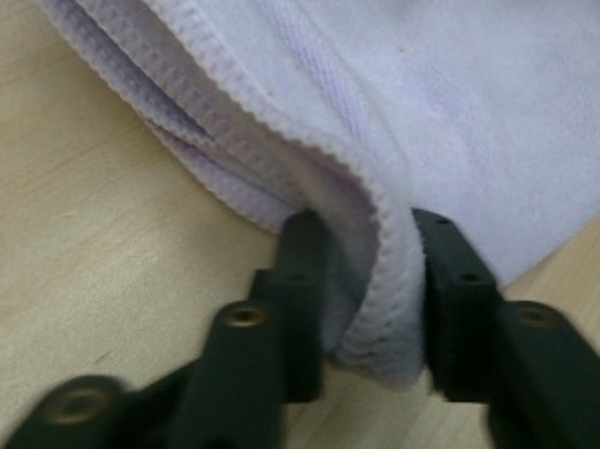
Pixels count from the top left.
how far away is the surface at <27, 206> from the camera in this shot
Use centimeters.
10.2

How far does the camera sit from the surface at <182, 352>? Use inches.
3.9

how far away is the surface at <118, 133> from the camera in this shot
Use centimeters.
11.4

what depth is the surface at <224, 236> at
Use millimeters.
109

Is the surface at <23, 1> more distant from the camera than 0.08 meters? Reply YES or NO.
YES

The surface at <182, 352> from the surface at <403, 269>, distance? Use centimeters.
5.3

